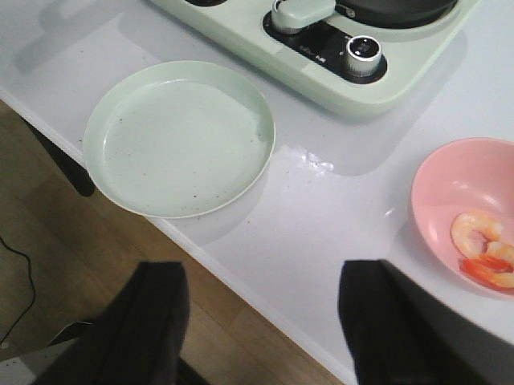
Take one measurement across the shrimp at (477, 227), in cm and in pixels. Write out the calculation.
True size ≈ 4.1 cm
Edge pixels: (456, 246), (490, 217)
Size in the image = √((490 - 456)² + (246 - 217)²) = 45 px
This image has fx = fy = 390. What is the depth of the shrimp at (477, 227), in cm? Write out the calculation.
Distance = focal length · true size / size in the image = 390 · 4.1 / 45 = 35.5 cm
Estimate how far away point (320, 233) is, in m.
0.36
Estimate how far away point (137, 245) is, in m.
1.18
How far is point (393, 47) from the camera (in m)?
0.38
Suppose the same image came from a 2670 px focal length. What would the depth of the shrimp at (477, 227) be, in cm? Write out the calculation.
Distance = focal length · true size / size in the image = 2670 · 4.1 / 45 = 243.3 cm
